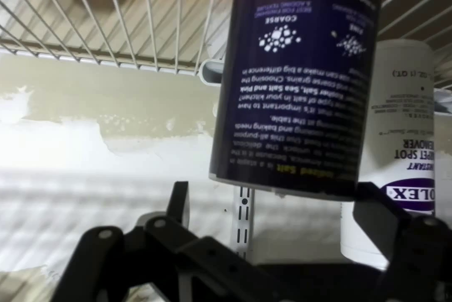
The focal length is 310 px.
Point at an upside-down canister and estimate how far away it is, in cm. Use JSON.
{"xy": [296, 101], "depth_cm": 13.3}
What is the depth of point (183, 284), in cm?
9.7
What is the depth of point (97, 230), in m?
0.108
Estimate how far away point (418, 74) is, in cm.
27.0
